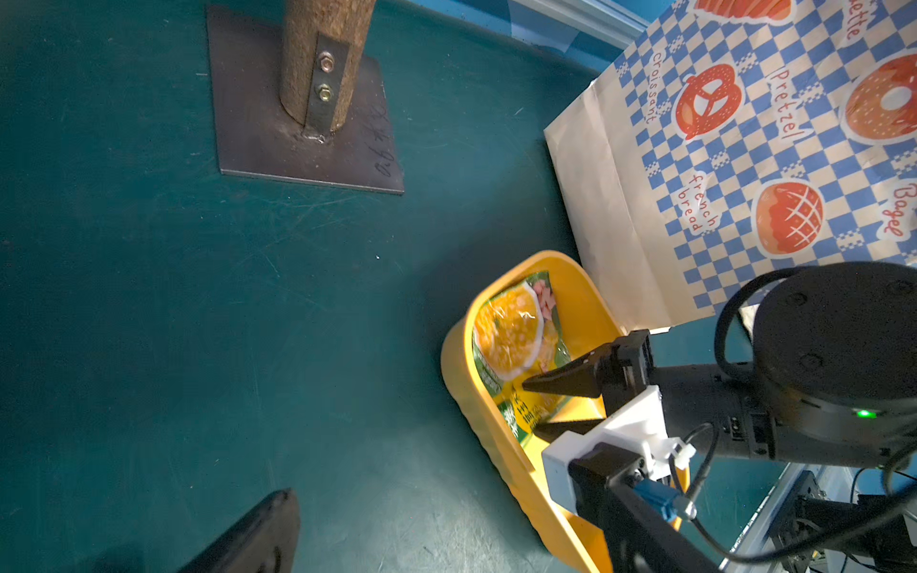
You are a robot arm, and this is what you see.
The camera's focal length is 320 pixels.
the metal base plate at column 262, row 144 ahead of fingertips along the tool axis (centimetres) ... 20.5
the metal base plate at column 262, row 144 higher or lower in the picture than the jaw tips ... higher
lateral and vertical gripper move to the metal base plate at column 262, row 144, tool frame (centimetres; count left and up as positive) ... 14.5, 7.8
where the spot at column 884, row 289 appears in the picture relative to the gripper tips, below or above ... above
